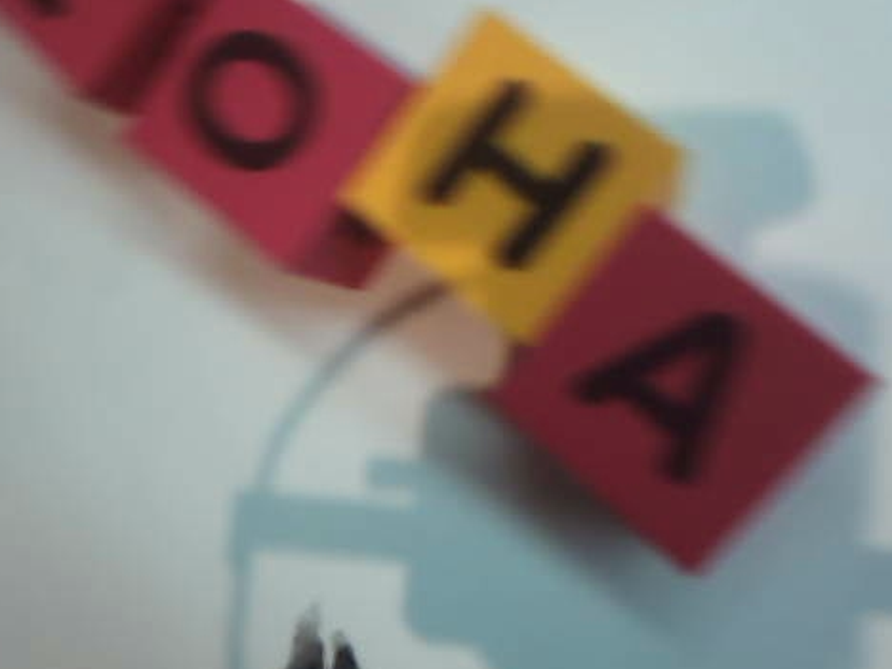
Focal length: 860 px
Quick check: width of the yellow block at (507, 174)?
~2.0 inches
